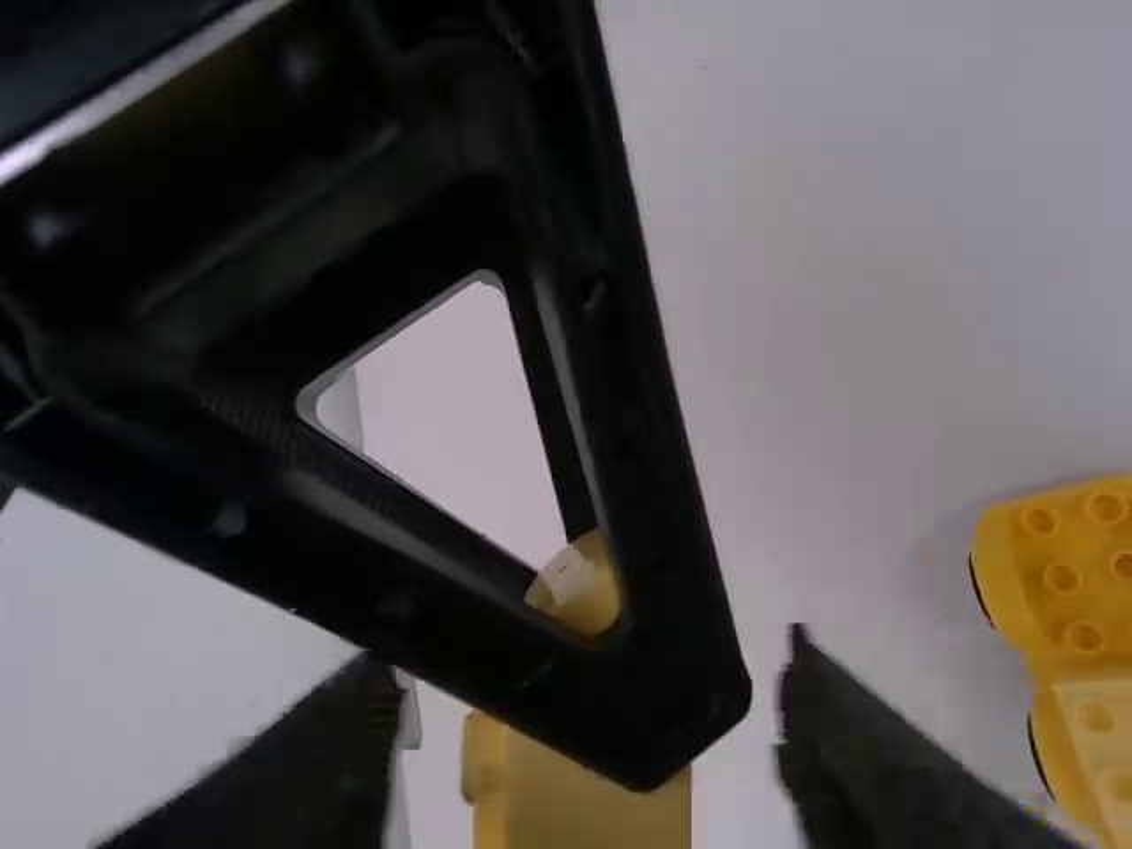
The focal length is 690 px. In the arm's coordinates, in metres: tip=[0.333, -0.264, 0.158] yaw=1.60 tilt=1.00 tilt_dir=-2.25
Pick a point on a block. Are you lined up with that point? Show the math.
Block: pixel (577, 810)
Where the gripper would land if lowered vertically: (999, 591)
Gap right in the image ≈ 0.004 m
Gap up in the image ≈ -0.015 m
Image right, in the arm's axes = (cos(yaw), sin(yaw)) = (cos(1.60), sin(1.60)) = (-0.029, 1.000)
Image up, in the arm's axes = (-sin(yaw), cos(yaw)) = (-1.000, -0.029)
Move = gap right · image right + gap up · image up = 0.004 · (-0.029, 1.000) + (-0.015) · (-1.000, -0.029) = (0.015, 0.004) m
New position = tip + move = (0.333, -0.264) + (0.015, 0.004) = (0.348, -0.260) m
Length of the move = √(0.015² + 0.004²) = 0.016 m
Lined up (within 0.02 m)? 0.016 < 0.02, so yes
